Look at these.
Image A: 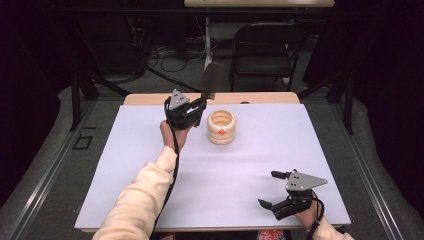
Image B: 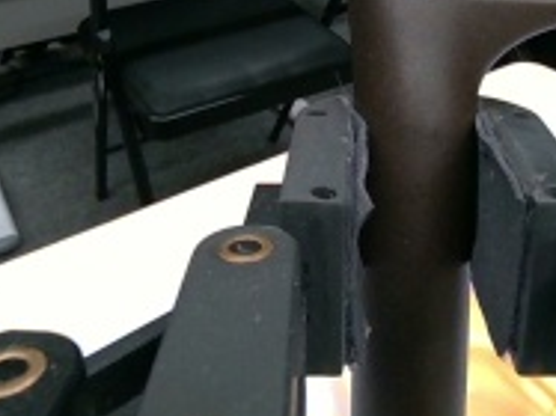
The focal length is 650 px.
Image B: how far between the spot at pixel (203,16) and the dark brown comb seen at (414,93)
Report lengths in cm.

114.4 cm.

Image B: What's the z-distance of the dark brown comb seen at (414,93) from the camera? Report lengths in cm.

9.5 cm.

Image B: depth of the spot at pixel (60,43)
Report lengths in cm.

197.3 cm.

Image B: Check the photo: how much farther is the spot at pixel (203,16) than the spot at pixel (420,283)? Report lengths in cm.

107.7 cm.

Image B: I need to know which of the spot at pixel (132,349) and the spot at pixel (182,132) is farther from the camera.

The spot at pixel (182,132).

